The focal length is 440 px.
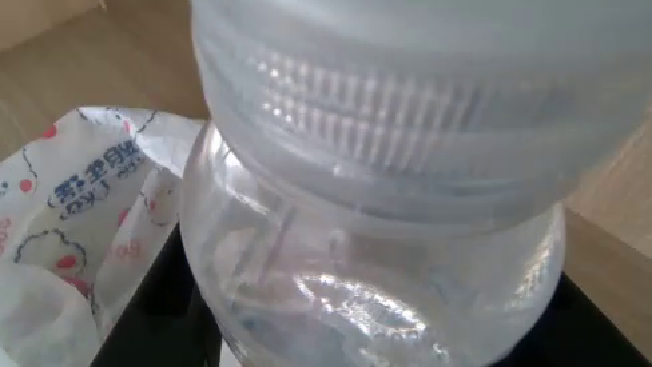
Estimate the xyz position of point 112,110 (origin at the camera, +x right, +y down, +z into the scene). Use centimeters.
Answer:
(-19.7, -6.8, 39.3)

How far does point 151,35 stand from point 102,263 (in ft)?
1.237

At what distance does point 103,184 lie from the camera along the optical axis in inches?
16.80

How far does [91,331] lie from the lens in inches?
13.48

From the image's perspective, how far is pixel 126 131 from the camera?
0.421 metres

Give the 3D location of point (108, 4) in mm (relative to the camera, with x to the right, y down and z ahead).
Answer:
(-321, -265, 633)

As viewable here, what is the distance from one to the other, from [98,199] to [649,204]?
1.664 feet

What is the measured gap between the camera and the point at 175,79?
561 millimetres

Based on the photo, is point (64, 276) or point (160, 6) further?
point (160, 6)

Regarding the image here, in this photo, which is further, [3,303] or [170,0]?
[170,0]

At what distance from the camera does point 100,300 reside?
360 millimetres

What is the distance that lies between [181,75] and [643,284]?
552 millimetres

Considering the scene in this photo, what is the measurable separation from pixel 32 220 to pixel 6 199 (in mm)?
43

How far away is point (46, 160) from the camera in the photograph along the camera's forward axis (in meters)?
0.381

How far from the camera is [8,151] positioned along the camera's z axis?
475mm

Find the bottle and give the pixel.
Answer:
(393, 219)

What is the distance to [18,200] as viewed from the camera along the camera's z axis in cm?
35.5

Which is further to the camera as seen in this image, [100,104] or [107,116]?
[100,104]
